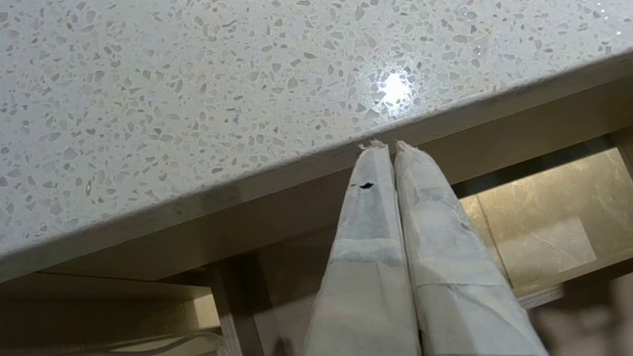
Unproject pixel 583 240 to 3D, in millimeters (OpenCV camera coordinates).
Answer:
(427, 100, 749)

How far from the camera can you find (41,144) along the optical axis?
219mm

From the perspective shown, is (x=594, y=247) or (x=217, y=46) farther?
(x=594, y=247)

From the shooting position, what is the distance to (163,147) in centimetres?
21.1

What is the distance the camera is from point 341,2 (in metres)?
0.216

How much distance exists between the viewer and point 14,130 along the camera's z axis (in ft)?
0.728

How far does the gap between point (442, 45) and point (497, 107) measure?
3.7cm

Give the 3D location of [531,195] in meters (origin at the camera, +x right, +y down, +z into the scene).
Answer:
(0.358, 0.029, 0.788)

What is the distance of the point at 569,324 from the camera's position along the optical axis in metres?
0.707

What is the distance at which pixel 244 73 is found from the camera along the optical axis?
214 mm

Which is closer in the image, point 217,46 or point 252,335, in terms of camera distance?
point 217,46

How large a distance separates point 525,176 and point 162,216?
0.713m

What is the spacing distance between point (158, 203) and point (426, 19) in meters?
0.138

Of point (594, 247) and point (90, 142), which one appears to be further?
point (594, 247)

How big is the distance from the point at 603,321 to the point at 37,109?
77.6 centimetres

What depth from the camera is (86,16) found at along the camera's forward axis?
0.233 m

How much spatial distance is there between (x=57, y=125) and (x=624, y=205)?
82.2 centimetres

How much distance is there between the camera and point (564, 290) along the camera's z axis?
0.647 metres

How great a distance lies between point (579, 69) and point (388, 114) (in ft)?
0.276

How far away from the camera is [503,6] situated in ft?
0.679

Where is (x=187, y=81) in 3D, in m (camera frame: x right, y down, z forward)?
(-0.056, -0.042, 0.216)
